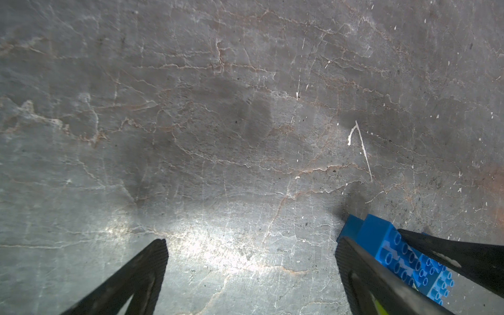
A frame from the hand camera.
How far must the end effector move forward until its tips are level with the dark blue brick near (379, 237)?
approximately 4.0 centimeters
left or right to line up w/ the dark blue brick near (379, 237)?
right
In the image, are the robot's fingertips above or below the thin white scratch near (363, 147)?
below
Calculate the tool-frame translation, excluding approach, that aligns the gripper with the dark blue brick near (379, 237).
11.0 centimeters right / 4.2 centimeters down
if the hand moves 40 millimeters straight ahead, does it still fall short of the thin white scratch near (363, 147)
yes
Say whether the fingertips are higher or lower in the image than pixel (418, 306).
higher
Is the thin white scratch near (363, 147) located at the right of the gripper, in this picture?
yes
